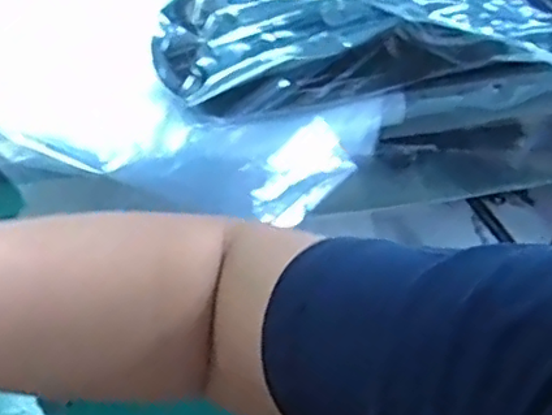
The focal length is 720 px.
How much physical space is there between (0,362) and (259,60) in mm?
479

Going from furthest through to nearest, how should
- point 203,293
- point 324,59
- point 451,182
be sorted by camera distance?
1. point 451,182
2. point 324,59
3. point 203,293

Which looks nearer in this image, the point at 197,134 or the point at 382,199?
the point at 197,134

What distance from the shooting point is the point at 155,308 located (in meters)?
0.305

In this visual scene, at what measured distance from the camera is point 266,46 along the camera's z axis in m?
0.736

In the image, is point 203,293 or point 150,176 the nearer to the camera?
point 203,293

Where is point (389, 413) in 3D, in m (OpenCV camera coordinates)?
(0.037, 0.067, 0.244)

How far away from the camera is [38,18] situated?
3.317ft

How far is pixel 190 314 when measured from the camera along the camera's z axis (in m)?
0.309

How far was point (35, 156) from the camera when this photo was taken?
741 millimetres

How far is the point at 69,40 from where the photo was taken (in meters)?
1.039

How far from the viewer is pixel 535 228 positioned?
143.0 centimetres

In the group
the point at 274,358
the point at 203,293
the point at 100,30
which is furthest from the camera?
the point at 100,30

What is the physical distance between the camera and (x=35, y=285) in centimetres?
28.5

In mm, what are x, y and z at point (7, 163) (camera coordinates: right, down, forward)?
(-279, -46, 737)

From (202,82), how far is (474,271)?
0.514 metres

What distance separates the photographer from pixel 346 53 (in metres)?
0.723

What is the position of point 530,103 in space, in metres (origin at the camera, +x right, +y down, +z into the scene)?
(0.323, -0.133, 0.931)

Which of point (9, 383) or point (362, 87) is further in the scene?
point (362, 87)

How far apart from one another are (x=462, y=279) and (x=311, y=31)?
0.517 m

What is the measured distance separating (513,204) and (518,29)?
0.701m

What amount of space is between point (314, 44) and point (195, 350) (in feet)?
1.554

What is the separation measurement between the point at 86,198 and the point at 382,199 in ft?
2.422
